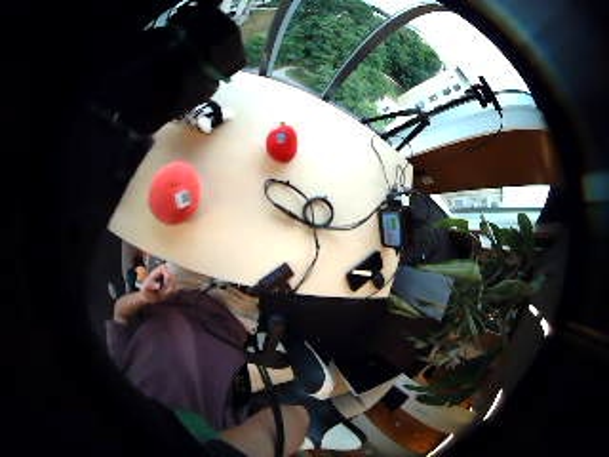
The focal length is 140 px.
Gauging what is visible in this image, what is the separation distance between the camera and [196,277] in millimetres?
427

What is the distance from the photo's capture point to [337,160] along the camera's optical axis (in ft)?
1.312

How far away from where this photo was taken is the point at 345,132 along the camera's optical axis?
41.0 centimetres

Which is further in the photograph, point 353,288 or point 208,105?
point 353,288

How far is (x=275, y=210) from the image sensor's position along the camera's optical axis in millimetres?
345

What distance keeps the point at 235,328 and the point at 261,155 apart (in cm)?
53.9

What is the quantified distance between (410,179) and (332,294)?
541mm

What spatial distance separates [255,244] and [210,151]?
260 millimetres

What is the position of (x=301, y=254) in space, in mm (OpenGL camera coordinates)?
(-19, -88, -367)

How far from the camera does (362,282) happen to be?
1.388 ft

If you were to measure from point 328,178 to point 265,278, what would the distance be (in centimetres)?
31.5

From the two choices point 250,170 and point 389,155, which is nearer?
point 250,170

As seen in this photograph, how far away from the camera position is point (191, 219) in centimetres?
28.4

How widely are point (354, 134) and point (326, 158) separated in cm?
15.7

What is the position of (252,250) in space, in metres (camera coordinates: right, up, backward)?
(-0.138, -0.073, -0.331)

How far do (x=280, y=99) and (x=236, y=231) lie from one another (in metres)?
0.394

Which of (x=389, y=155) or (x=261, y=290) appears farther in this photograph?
(x=389, y=155)

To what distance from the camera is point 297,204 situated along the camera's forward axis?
14.43 inches

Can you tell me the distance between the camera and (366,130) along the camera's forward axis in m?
0.444

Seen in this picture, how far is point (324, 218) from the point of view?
0.391m

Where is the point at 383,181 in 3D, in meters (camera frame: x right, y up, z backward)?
(0.256, 0.133, -0.453)
